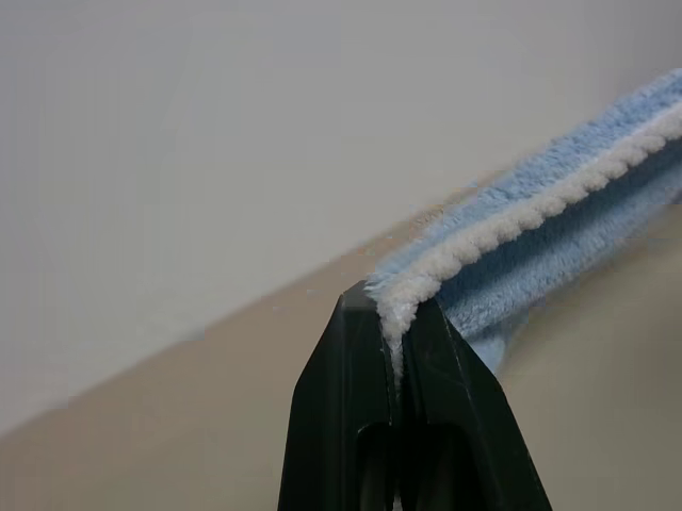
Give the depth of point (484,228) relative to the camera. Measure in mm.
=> The depth is 83 mm.
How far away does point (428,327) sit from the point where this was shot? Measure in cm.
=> That's 6.9 cm.
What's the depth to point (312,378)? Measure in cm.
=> 6.4 cm or so.
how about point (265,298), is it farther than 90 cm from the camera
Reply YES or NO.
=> NO
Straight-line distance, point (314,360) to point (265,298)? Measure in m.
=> My estimate is 0.514 m.
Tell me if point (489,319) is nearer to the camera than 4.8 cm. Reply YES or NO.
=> NO
